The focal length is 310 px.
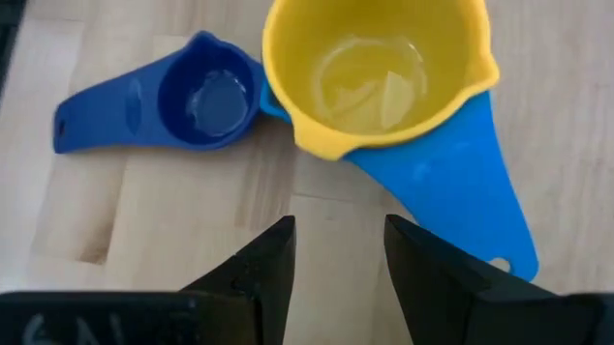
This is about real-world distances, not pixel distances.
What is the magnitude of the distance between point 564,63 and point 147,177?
8.50 inches

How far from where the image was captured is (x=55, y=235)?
171mm

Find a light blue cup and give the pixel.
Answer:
(452,182)

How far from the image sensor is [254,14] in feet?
0.566

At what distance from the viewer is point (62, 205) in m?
0.173

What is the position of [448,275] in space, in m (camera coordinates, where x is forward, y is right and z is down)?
(0.065, 0.030, 0.022)

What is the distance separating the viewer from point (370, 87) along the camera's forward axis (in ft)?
0.421

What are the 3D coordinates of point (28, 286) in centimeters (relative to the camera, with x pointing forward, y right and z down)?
(16.9, -15.1, 6.2)

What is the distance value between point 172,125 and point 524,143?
0.167m

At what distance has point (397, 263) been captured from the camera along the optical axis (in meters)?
0.092

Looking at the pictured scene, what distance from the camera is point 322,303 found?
0.147 metres

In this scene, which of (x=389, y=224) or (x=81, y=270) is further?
(x=81, y=270)

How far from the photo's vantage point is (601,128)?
5.55 inches

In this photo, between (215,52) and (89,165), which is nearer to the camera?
(215,52)

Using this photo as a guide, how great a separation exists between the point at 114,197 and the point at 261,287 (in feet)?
0.474

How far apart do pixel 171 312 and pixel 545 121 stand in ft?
0.566

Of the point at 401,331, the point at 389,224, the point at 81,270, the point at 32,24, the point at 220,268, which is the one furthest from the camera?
the point at 32,24

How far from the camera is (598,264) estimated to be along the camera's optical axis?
0.134m
